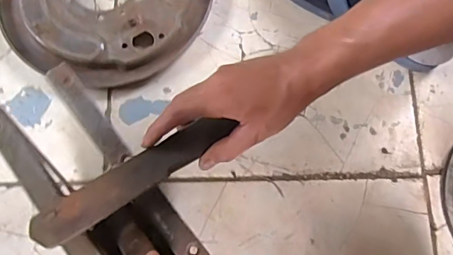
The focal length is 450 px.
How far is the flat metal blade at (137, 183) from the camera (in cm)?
37.8
